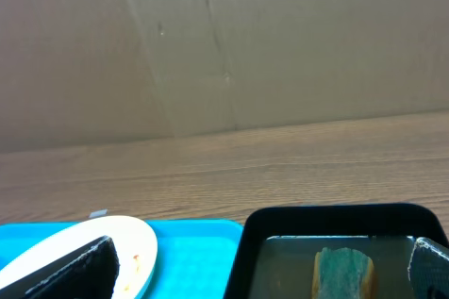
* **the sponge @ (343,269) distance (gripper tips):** 199mm.
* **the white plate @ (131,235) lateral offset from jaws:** Left 161mm.
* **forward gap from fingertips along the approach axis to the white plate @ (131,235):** 217mm.
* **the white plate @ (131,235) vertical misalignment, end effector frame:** Down 187mm.
